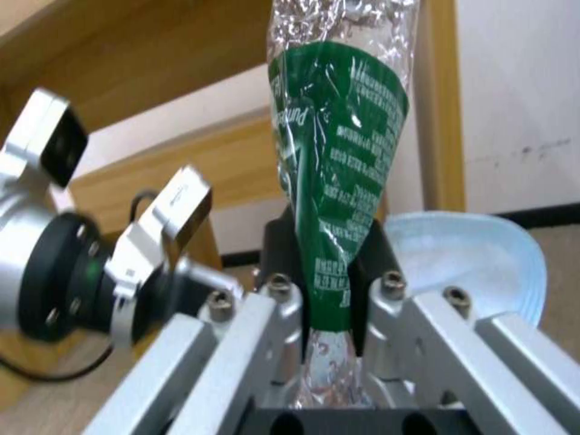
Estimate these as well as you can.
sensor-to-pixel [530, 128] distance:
0.876 m
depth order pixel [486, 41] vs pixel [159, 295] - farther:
pixel [486, 41]
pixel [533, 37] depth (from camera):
0.825 m
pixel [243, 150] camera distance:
0.472 m
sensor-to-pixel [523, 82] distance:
0.862 m
